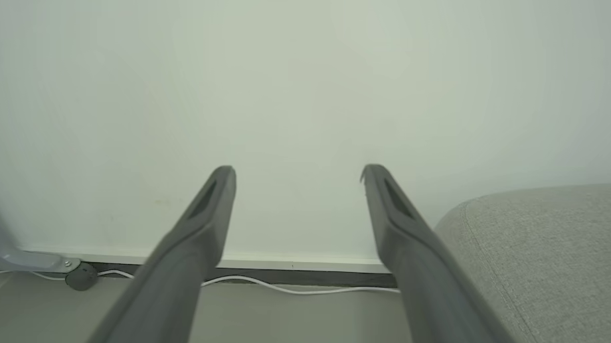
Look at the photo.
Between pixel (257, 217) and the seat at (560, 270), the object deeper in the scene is pixel (257, 217).
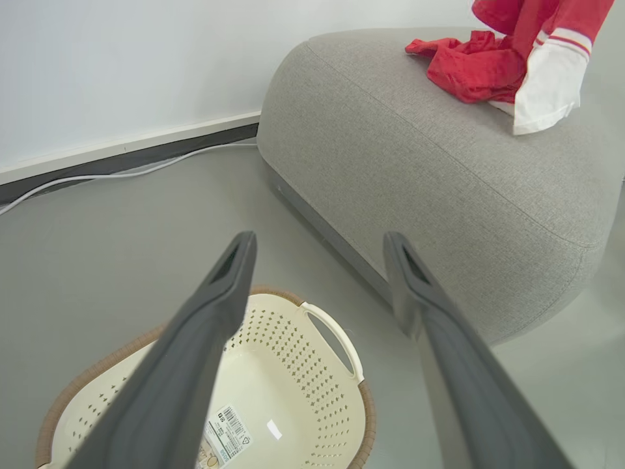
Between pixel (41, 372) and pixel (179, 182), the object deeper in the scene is pixel (179, 182).
